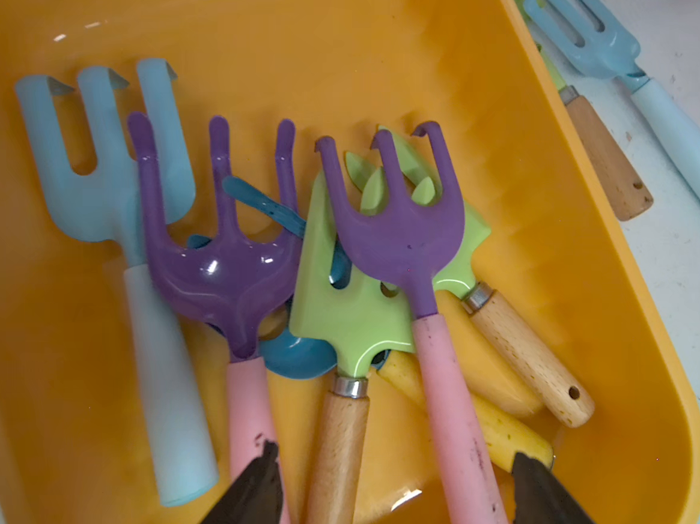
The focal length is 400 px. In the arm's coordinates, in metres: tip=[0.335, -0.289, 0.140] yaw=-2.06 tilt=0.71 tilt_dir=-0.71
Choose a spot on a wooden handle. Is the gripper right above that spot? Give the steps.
Wooden handle: at (332, 491)
Where the gripper would land: (352, 416)
Gap right in the picture ~ -0.009 m
Gap up in the picture ~ -0.032 m
Picture right, in the arm's axes = (cos(yaw), sin(yaw)) = (cos(-2.06), sin(-2.06)) = (-0.470, -0.883)
Picture up, in the arm's axes = (-sin(yaw), cos(yaw)) = (0.883, -0.470)
Move = gap right * picture right + gap up * picture up = -0.009 * (-0.470, -0.883) + (-0.032) * (0.883, -0.470) = (-0.024, 0.023) m
Goal = tip + move = (0.335, -0.289) + (-0.024, 0.023) = (0.311, -0.266) m
Distance to move = sqrt((-0.024)**2 + 0.023**2) = 0.033 m
Lined up (within 0.02 m)? 0.033 >= 0.02, so no
